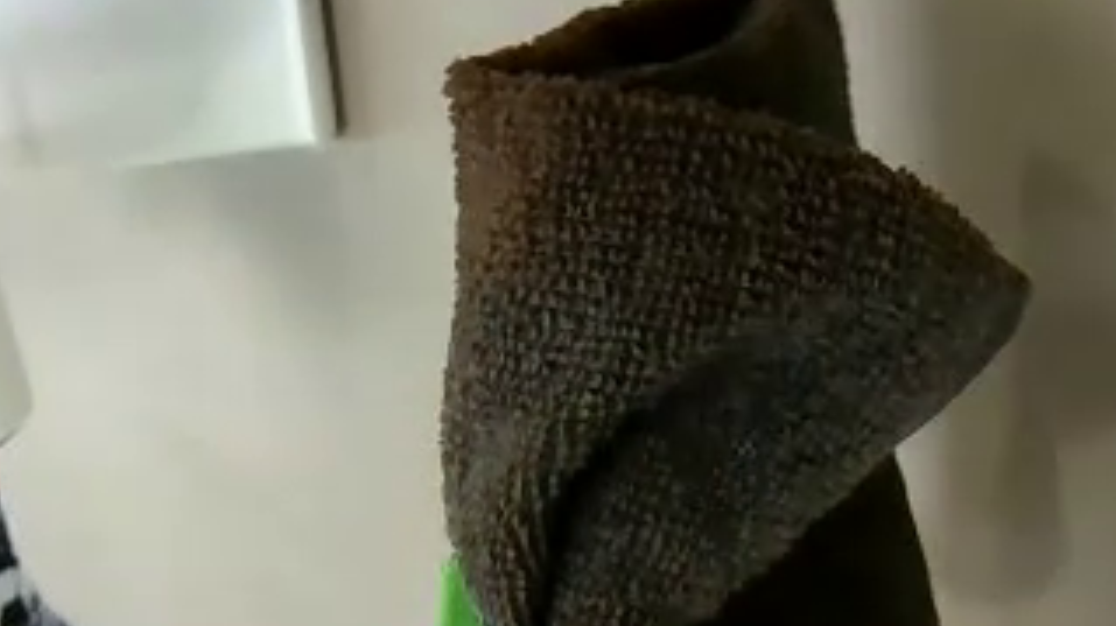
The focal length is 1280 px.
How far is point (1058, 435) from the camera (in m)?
0.23
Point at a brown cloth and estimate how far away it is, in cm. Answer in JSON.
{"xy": [718, 309], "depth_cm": 11.6}
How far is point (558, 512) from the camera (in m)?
0.12
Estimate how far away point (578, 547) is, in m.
0.12
